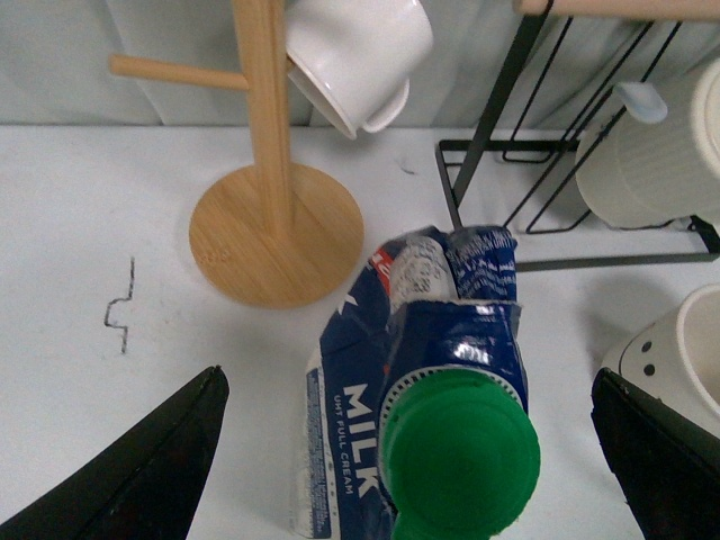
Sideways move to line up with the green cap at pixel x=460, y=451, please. Best guess: 1 cm to the right.
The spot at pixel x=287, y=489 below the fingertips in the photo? Yes.
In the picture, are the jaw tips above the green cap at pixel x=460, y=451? Yes.
